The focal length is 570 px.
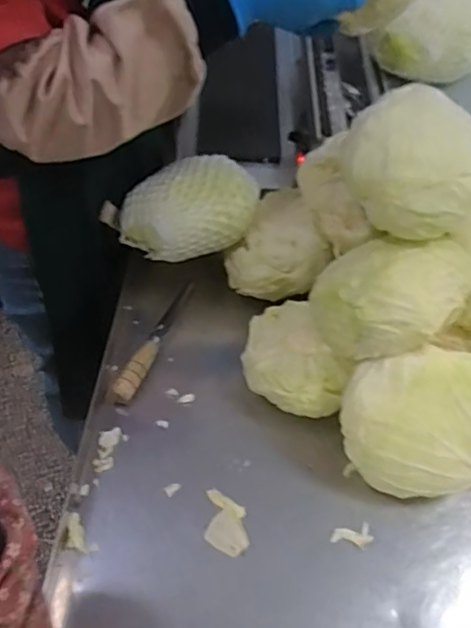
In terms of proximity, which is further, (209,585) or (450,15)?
(450,15)

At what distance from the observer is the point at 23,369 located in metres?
1.651

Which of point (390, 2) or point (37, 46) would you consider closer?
point (37, 46)

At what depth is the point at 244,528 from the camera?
1.841 feet

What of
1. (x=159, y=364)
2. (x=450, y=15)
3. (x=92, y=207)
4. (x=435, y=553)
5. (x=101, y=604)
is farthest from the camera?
(x=450, y=15)

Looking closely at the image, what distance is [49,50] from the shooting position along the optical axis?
540 millimetres

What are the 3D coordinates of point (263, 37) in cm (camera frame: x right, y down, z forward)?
(3.7, -41.0, 92.6)

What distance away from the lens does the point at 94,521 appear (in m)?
0.564

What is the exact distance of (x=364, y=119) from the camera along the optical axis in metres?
0.606

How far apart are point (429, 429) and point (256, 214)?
1.126ft

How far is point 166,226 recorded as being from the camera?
68.6 centimetres

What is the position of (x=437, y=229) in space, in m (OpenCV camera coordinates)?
(0.182, -0.073, 0.557)

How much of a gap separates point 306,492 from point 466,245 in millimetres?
302

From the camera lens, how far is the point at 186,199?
0.690 metres

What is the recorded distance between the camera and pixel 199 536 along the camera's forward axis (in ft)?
1.830

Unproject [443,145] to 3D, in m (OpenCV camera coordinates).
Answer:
(0.184, -0.147, 0.557)

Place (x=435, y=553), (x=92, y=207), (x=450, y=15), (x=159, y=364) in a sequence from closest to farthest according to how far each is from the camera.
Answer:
(x=435, y=553) < (x=159, y=364) < (x=92, y=207) < (x=450, y=15)

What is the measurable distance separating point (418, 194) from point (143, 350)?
0.333 meters

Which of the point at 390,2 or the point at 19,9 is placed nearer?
the point at 19,9

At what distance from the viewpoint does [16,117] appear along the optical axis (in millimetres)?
544

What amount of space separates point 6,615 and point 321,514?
1.133 feet

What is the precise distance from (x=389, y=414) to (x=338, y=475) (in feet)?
0.360

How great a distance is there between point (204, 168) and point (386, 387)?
1.130 feet
